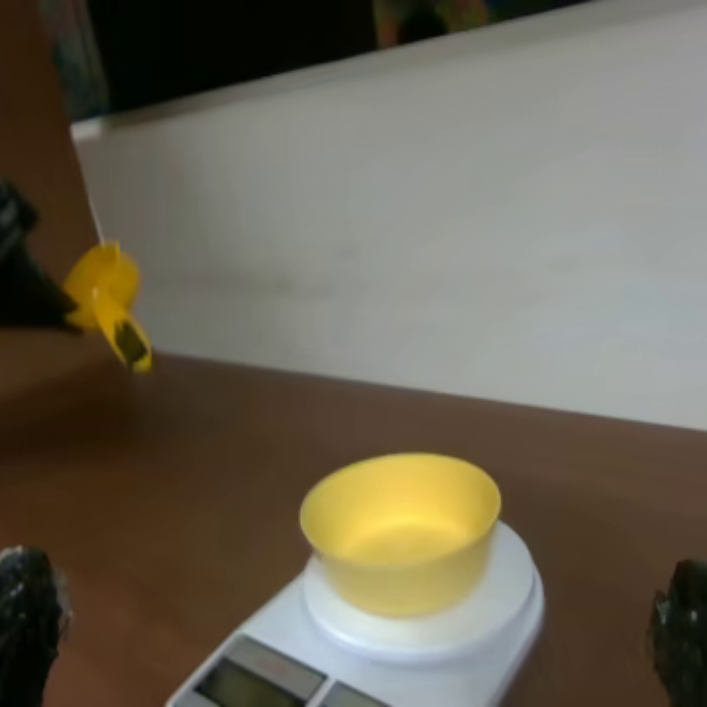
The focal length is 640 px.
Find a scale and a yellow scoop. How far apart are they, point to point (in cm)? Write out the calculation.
Scale: pixel (317, 654), depth ≈ 35.4 cm
Yellow scoop: pixel (103, 281), depth ≈ 44.3 cm
Difference in the image plane ≈ 26.8 cm
Depth difference = 44.3 − 35.4 = 8.9 cm
Straight-line distance = √(difference in the image plane² + depth difference²) = √(26.8² + 8.9²) = 28.2 cm
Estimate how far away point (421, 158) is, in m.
0.69
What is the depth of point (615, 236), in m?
0.59
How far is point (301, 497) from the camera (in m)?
0.57
